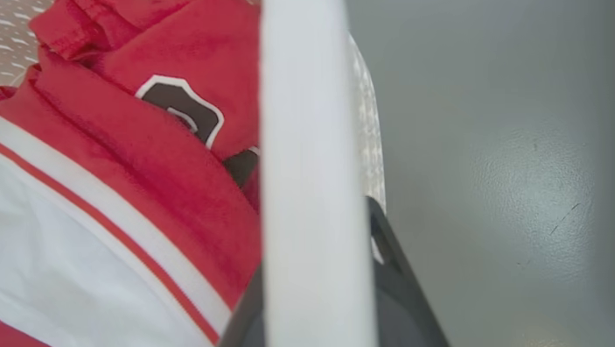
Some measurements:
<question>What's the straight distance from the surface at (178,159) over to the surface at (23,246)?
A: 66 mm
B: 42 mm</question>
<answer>A: 66 mm</answer>
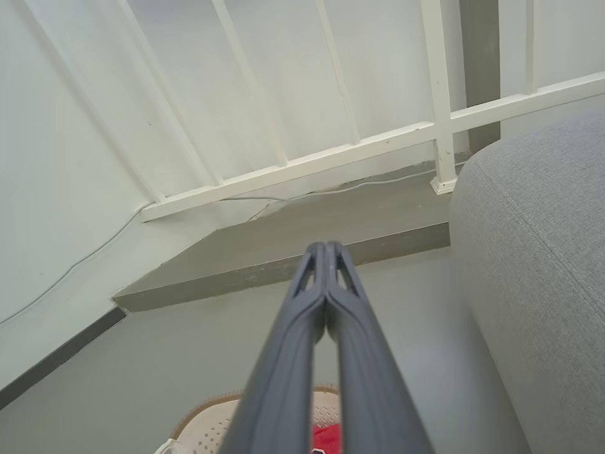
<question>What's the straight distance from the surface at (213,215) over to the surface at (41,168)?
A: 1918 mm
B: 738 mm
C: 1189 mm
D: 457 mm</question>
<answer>D: 457 mm</answer>
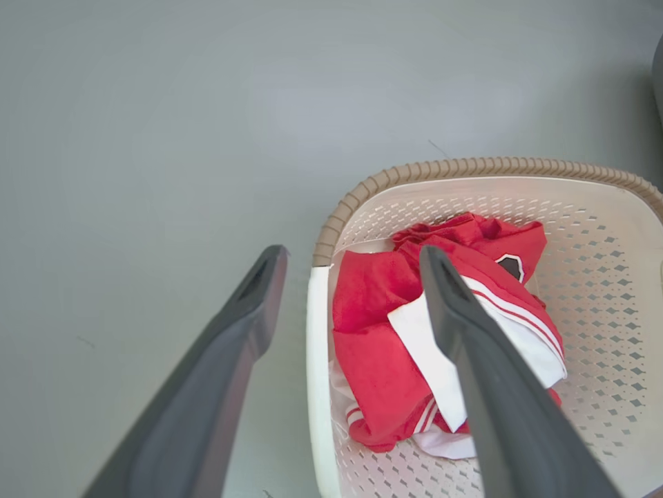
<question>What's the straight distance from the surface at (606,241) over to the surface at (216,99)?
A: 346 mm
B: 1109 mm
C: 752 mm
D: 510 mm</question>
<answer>A: 346 mm</answer>
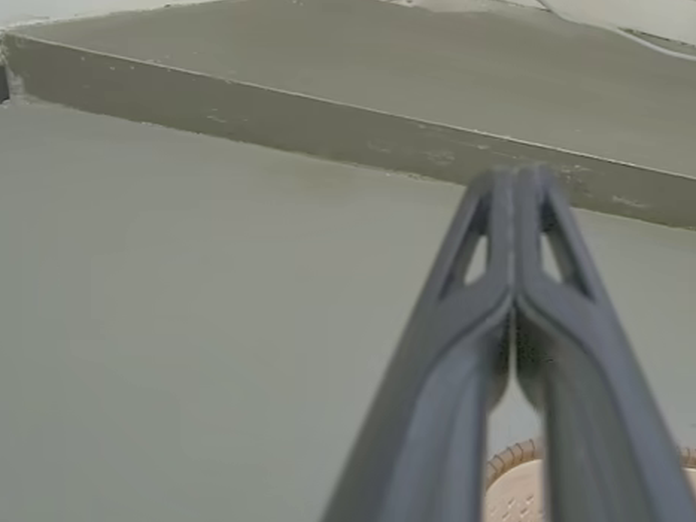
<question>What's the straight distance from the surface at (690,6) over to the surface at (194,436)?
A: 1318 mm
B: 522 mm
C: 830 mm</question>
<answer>C: 830 mm</answer>
